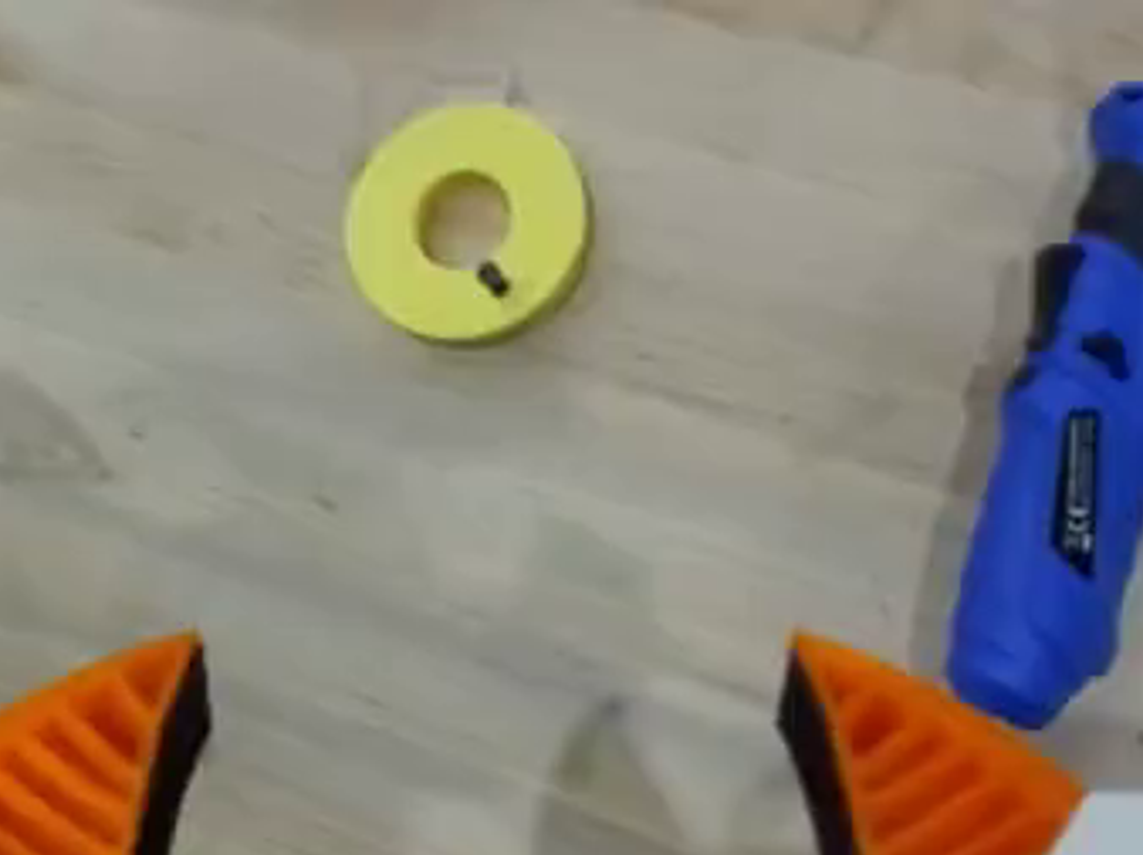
open gripper how much for the yellow plastic spool, in centimetres? 9.1 cm
How far is the yellow plastic spool from me, looking through this camera, in centimetres? 44.9 cm
